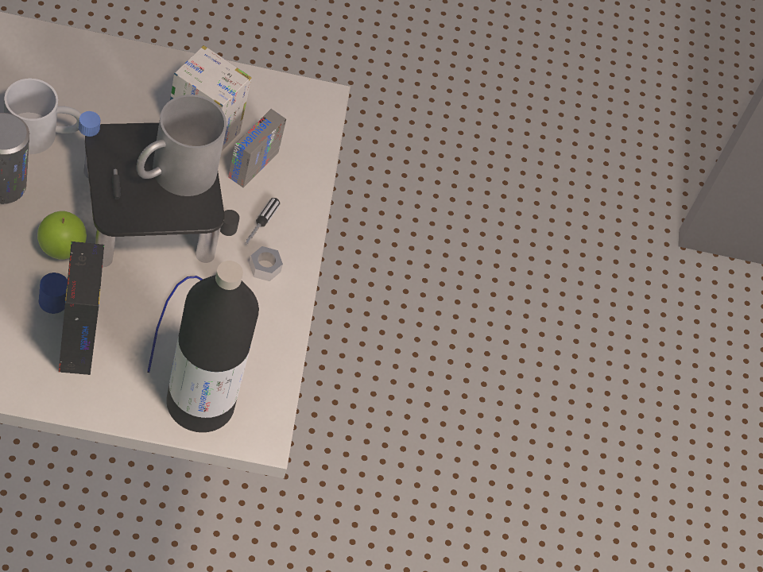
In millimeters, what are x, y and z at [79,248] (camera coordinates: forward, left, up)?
(2418, 370, 46)

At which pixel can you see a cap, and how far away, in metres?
[89,123], 2.600 metres

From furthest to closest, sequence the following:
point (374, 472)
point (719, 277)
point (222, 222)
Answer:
1. point (719, 277)
2. point (374, 472)
3. point (222, 222)

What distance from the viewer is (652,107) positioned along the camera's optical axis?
13.760 ft

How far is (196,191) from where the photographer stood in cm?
258.7

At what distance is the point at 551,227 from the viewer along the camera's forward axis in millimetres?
3974

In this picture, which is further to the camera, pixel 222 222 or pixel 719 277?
pixel 719 277

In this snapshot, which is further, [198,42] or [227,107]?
[198,42]

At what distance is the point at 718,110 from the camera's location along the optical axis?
4.223 meters

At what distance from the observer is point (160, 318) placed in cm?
258.0

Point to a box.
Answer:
[81,307]

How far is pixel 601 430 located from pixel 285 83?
47.39 inches

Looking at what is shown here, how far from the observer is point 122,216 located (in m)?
2.554

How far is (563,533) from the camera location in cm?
360.7

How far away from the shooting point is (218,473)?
3.542m

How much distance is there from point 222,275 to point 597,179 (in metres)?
1.912

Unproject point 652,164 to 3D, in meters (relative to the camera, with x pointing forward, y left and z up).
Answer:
(4.110, -0.562, 0.252)

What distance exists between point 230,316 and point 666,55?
2.200 meters

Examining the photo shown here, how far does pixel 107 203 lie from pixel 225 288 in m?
0.353
